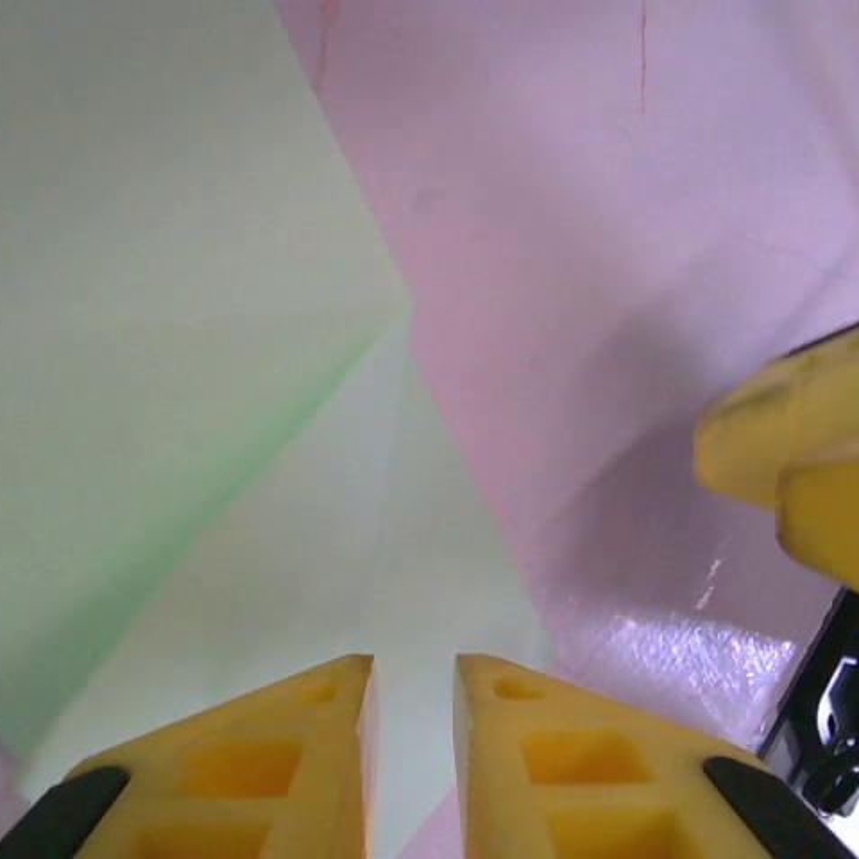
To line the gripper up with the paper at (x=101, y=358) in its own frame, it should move 50 millimeters left and 33 millimeters up.
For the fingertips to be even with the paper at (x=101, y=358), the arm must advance 37 millimeters.
